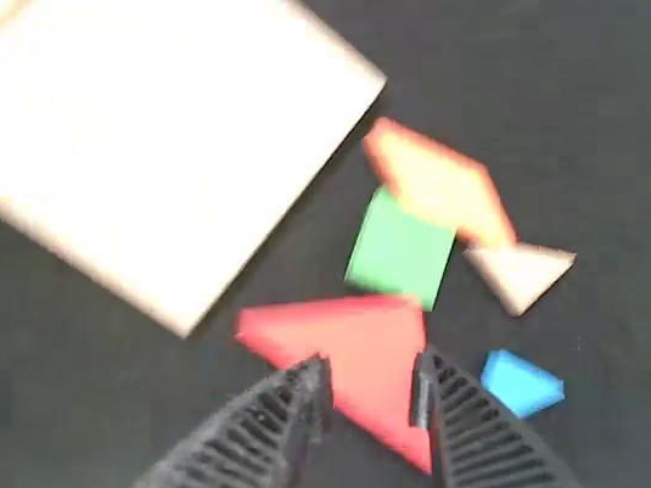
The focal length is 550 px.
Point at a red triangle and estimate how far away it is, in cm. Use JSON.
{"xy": [360, 347], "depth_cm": 19.2}
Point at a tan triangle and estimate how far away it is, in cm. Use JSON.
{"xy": [520, 274], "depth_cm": 22.1}
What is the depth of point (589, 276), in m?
0.235
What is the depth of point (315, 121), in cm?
20.5
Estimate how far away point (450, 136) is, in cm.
22.2
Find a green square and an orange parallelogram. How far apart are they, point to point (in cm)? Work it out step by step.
Green square: at (402, 250), depth ≈ 20.3 cm
Orange parallelogram: at (438, 183), depth ≈ 21.2 cm
Gap in the image plane ≈ 3.0 cm
Depth gap = 21.2 − 20.3 = 0.9 cm
Distance = √(gap in the image plane² + depth gap²) = √(3.0² + 0.9²) = 3.1 cm
